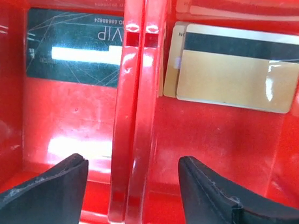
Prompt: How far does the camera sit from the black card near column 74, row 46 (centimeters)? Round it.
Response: about 21 centimeters

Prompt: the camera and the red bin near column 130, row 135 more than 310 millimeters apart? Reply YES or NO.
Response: NO

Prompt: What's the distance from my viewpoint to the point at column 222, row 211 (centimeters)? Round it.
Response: about 8 centimeters

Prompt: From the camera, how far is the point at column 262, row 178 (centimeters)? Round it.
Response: about 21 centimeters

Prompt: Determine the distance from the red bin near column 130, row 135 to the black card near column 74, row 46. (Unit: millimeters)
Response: about 107 millimeters

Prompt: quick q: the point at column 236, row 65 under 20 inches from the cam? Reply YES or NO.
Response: YES

